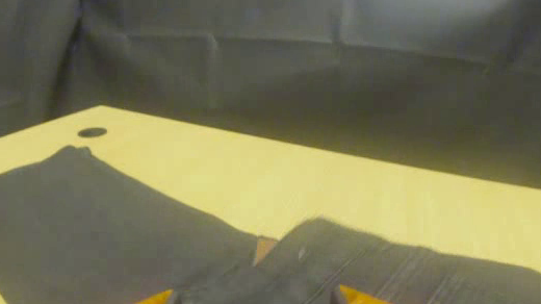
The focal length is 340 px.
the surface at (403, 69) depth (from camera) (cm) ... 64
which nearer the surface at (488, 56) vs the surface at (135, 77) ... surface at (488, 56)
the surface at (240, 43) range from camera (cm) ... 79
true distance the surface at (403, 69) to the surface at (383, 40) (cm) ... 8
